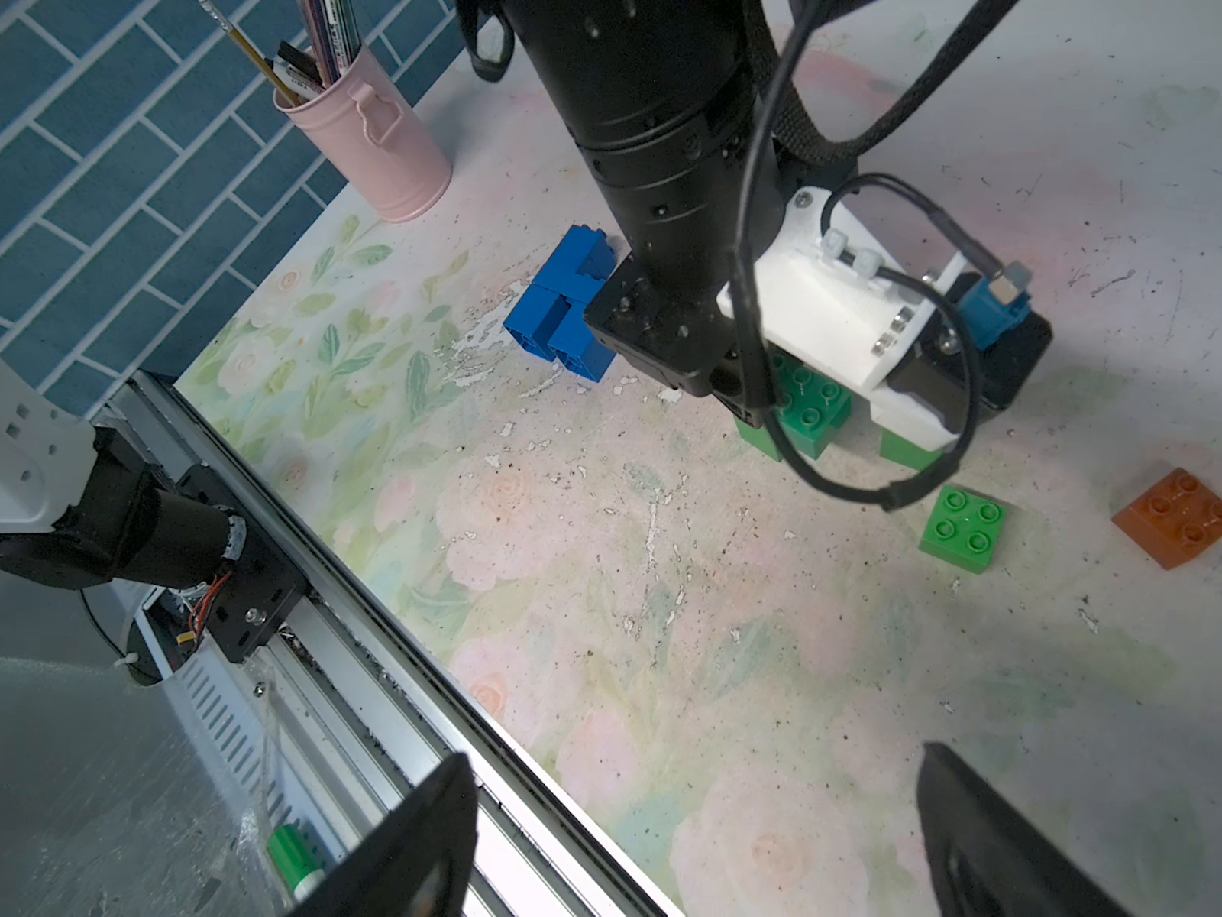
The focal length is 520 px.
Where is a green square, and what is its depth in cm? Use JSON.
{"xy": [963, 529], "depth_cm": 26.3}
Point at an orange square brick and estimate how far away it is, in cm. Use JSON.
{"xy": [1177, 520], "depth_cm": 23.7}
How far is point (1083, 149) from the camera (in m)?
0.34
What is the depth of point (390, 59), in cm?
61.7
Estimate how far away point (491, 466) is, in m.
0.39
